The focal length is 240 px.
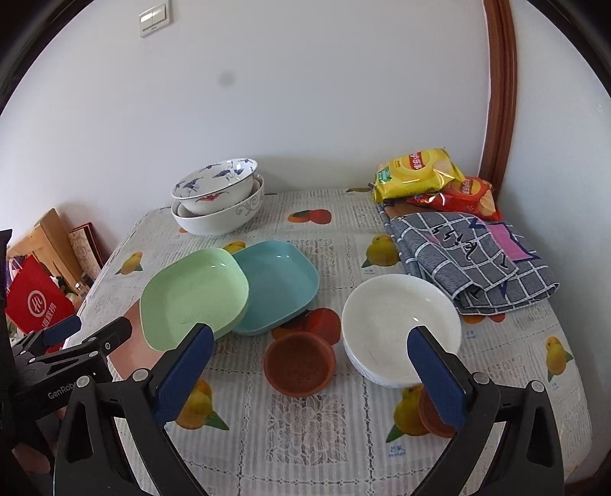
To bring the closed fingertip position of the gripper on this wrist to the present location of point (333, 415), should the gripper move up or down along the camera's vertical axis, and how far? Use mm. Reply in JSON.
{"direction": "down", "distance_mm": 118}

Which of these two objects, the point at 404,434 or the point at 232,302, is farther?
the point at 232,302

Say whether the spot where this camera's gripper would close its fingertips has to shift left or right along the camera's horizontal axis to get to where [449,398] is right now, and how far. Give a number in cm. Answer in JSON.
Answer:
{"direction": "right", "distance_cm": 4.9}

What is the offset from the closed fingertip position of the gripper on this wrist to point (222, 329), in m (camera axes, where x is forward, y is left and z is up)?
(0.083, 0.087, -0.031)

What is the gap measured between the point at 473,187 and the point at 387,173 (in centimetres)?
18.5

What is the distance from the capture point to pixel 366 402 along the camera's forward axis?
0.203 meters

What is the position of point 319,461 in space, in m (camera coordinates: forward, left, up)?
(0.160, -0.008, -0.189)

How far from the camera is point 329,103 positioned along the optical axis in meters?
0.419

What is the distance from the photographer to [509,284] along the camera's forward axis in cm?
25.7

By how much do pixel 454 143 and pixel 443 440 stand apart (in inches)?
24.09

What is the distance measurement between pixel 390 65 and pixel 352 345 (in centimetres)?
53.4

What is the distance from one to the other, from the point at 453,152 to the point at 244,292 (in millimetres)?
585

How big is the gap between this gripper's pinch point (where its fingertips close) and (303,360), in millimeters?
122

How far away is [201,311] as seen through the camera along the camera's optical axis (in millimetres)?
263

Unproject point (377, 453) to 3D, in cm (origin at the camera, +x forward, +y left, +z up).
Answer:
(16.0, -6.4, -18.2)

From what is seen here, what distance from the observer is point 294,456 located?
0.541 ft

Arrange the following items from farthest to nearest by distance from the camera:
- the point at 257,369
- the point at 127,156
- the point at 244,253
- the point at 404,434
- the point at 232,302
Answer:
the point at 127,156
the point at 244,253
the point at 232,302
the point at 257,369
the point at 404,434

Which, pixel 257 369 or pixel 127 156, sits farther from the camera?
pixel 127 156

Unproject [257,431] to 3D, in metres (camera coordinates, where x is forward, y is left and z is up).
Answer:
(0.185, 0.053, -0.171)

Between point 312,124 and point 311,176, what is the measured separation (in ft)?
0.414

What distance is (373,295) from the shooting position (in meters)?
0.245

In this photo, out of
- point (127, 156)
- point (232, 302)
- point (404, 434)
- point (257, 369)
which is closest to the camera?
point (404, 434)

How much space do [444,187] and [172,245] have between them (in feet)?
1.845

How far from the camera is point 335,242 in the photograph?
0.380m

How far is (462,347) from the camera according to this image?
0.228 m

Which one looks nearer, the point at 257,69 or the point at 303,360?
the point at 303,360

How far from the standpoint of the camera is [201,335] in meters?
0.092
